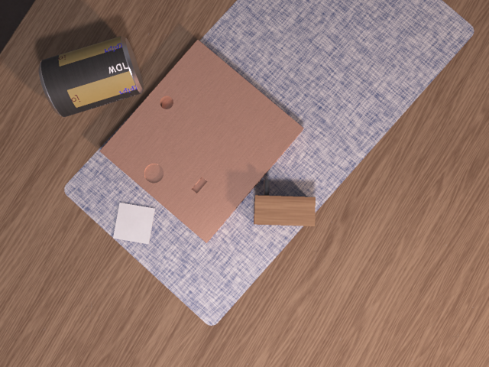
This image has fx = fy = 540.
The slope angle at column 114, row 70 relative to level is 20°.
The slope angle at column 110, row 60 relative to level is 1°.
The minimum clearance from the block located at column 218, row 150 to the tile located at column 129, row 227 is 1 cm.
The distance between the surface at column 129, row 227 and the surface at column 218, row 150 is 15 cm.
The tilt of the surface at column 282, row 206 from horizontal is 0°.
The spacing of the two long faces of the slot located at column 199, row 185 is 1 cm.
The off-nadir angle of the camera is 5°.
